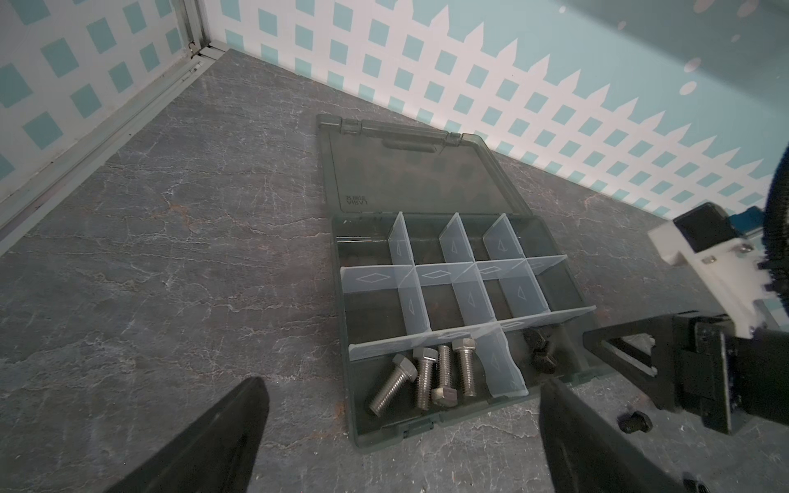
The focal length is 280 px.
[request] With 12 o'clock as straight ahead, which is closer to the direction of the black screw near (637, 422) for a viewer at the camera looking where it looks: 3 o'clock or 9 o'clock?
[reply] 3 o'clock
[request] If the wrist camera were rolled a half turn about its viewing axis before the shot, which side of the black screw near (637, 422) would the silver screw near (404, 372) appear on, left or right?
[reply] right
